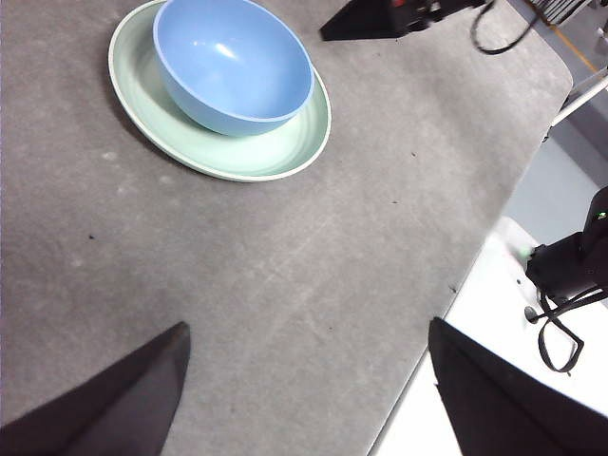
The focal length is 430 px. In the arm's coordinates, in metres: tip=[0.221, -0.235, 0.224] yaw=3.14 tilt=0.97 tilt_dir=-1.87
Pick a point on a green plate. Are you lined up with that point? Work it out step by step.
Green plate: pixel (271, 156)
Spot straight below the gripper: (193, 426)
Gap right in the picture ≈ 0.038 m
Gap up in the picture ≈ 0.231 m
Picture right, in the arm's axes = (cos(yaw), sin(yaw)) = (cos(3.14), sin(3.14)) = (-1.000, 0.002)
Picture up, in the arm's axes = (-sin(yaw), cos(yaw)) = (-0.002, -1.000)
Move = gap right × picture right + gap up × picture up = 0.038 × (-1.000, 0.002) + 0.231 × (-0.002, -1.000) = (-0.038, -0.231) m
New position = tip + move = (0.221, -0.235) + (-0.038, -0.231) = (0.183, -0.466) m
Distance to move = √((-0.038)² + (-0.231)²) = 0.234 m
Lined up (within 0.02 m)? 0.234 ≥ 0.02, so no
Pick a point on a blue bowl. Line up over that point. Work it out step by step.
Blue bowl: pixel (237, 70)
Spot straight below the gripper: (193, 426)
Gap right in the picture ≈ -0.005 m, ignoring height (the point only appears right of the landing spot because of the viewpoint)
Gap up in the picture ≈ 0.318 m
Picture right, in the arm's axes = (cos(yaw), sin(yaw)) = (cos(3.14), sin(3.14)) = (-1.000, 0.002)
Picture up, in the arm's axes = (-sin(yaw), cos(yaw)) = (-0.002, -1.000)
Move = gap right × picture right + gap up × picture up = -0.005 × (-1.000, 0.002) + 0.318 × (-0.002, -1.000) = (0.004, -0.318) m
New position = tip + move = (0.221, -0.235) + (0.004, -0.318) = (0.225, -0.553) m
Distance to move = √(0.004² + (-0.318)²) = 0.318 m
Lined up already (within 0.02 m)? 0.318 ≥ 0.02, so no
